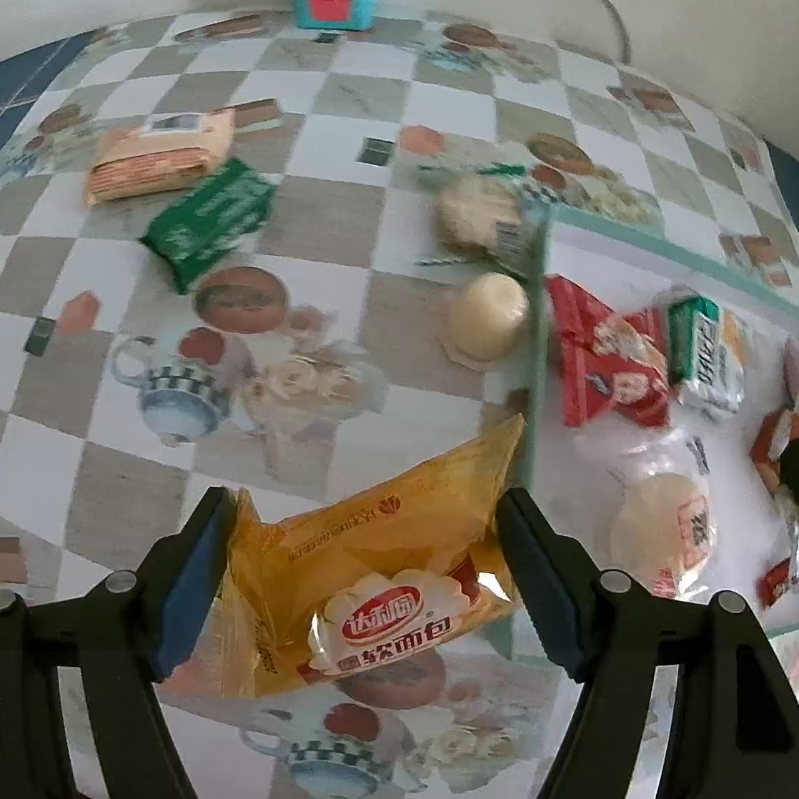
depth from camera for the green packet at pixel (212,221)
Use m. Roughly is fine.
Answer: 0.22 meters
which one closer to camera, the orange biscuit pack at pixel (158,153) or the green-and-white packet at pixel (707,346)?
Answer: The green-and-white packet
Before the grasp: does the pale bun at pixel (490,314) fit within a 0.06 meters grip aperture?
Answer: Yes
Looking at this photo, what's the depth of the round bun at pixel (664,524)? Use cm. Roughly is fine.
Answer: 15 centimeters
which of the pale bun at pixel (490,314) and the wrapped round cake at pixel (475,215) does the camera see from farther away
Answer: The wrapped round cake
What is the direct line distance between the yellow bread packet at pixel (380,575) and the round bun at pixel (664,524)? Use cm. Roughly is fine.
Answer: 14 centimeters
